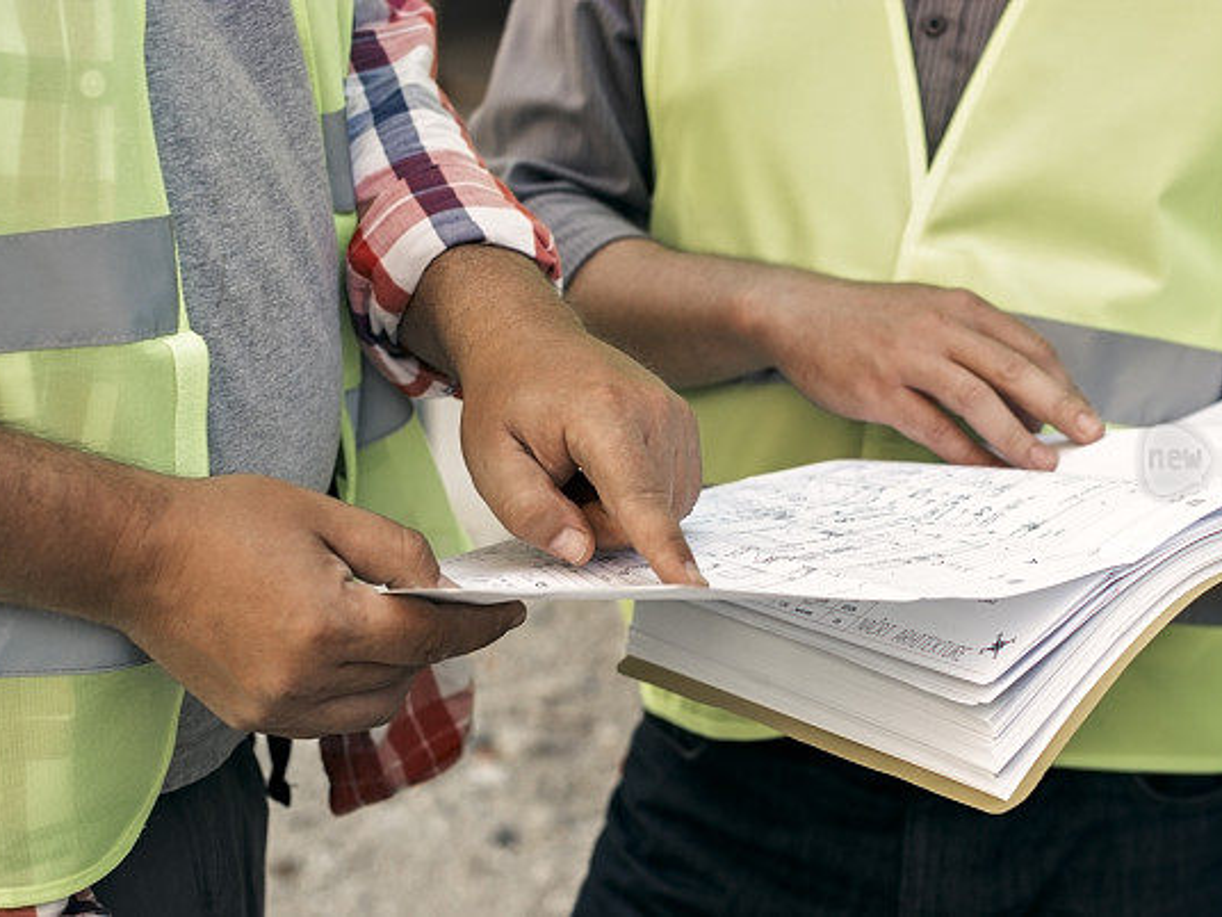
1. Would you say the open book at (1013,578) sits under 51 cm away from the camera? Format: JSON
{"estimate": false}
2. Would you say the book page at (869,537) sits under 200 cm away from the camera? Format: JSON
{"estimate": true}
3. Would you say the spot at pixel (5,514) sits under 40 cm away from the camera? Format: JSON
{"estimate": false}
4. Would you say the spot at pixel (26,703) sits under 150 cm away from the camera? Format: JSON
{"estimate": true}
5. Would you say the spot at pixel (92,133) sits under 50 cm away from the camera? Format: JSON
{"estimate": false}
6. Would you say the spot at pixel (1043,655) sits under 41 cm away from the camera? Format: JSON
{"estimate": false}
